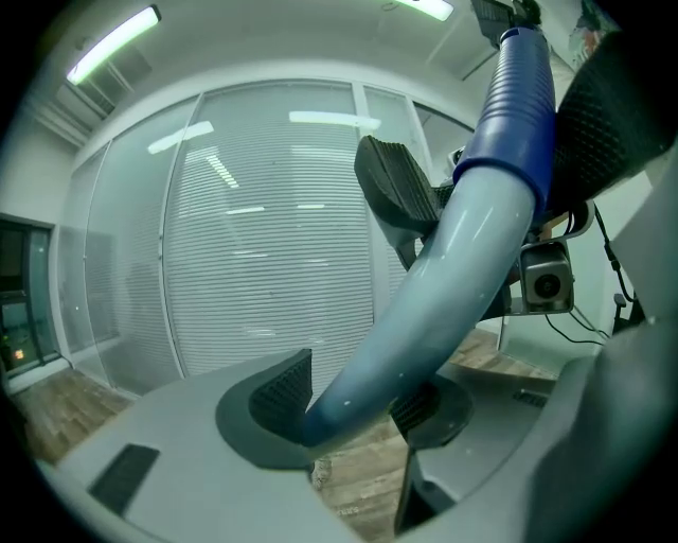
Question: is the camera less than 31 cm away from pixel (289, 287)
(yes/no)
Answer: no

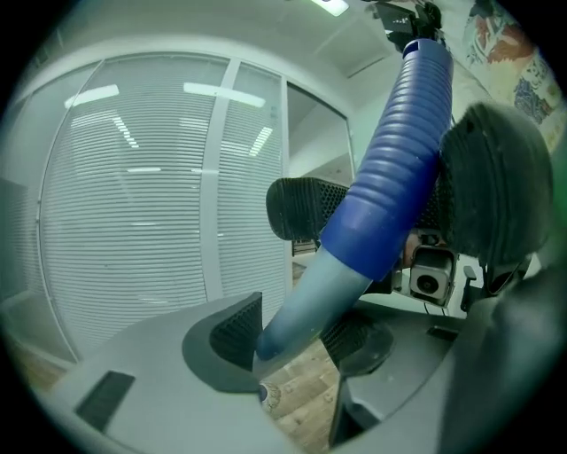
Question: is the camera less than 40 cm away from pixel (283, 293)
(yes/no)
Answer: no

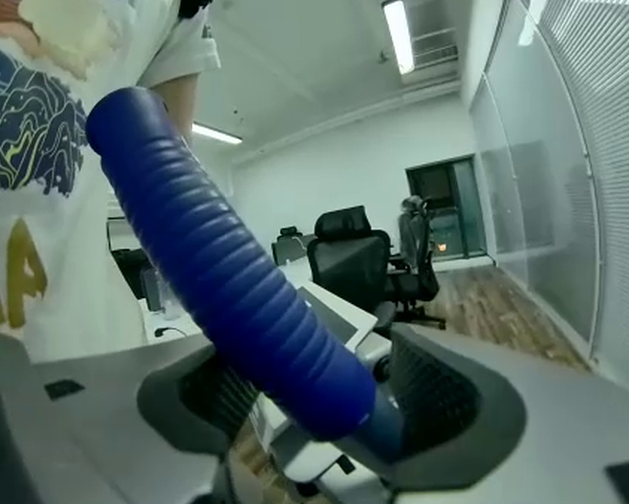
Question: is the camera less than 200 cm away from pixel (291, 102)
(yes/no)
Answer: no

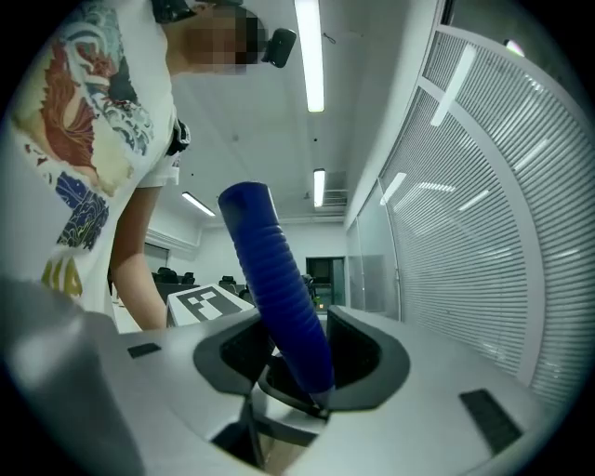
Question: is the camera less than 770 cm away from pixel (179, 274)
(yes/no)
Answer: yes

